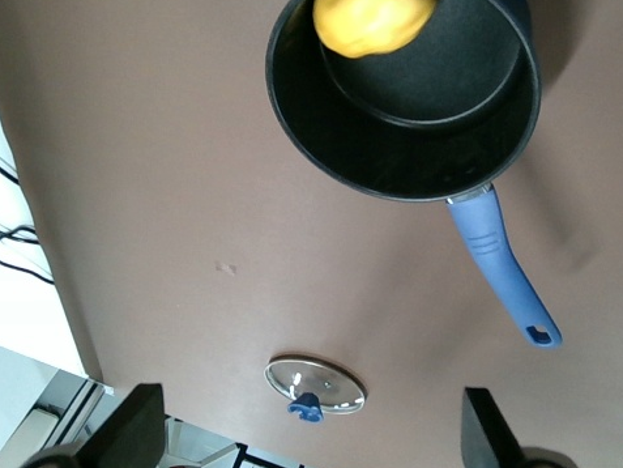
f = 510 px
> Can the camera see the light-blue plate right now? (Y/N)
N
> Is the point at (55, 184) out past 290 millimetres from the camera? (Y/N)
Y
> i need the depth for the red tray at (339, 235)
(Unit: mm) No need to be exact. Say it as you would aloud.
can't see any red tray
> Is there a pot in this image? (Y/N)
Y
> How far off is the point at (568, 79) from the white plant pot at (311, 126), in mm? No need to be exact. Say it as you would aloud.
not in view
